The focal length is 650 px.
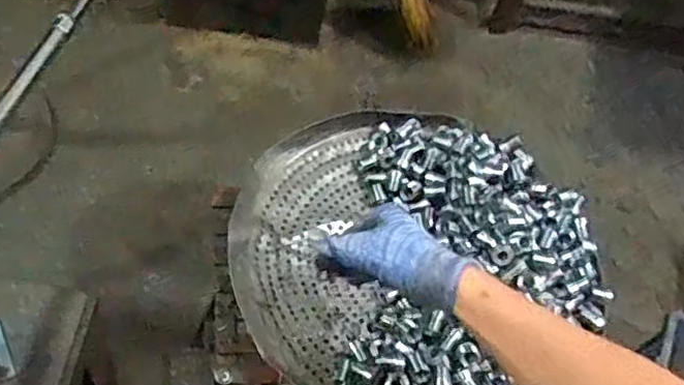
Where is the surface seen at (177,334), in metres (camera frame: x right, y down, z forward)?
(-0.330, 0.285, 1.257)

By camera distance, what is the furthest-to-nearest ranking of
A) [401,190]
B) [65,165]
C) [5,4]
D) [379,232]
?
[5,4], [65,165], [401,190], [379,232]

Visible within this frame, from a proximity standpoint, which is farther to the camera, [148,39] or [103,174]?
[148,39]

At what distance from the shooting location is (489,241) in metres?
0.68

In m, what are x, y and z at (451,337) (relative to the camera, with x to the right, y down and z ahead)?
(0.100, 0.136, 0.619)

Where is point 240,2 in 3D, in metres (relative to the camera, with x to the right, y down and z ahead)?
(-0.274, -0.501, 1.736)

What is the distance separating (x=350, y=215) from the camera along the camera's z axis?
751 mm

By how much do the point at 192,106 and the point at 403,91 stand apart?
0.57 metres

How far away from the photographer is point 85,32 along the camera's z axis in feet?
5.49

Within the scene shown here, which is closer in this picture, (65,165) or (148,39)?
(65,165)

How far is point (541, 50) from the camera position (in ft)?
6.36

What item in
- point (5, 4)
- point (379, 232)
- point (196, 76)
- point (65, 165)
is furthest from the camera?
point (5, 4)

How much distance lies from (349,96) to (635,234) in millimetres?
836

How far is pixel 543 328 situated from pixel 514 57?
1.61m

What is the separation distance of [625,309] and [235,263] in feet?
4.34

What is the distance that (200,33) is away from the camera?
1827 mm

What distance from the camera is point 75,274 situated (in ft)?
4.48

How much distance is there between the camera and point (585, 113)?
189.9 cm

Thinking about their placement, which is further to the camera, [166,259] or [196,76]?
[196,76]

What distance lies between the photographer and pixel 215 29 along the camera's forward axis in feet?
6.01

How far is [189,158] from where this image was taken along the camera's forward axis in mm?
1655

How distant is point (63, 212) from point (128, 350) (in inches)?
16.18

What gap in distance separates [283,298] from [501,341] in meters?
0.27
